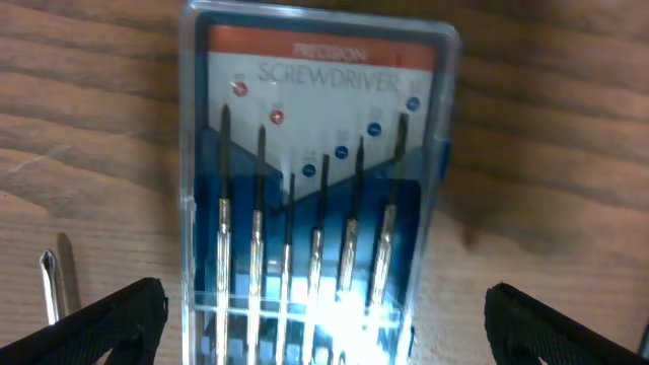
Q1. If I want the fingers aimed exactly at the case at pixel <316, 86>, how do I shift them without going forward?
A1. Left 2 mm, then up 55 mm

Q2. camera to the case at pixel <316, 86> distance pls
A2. 95 mm

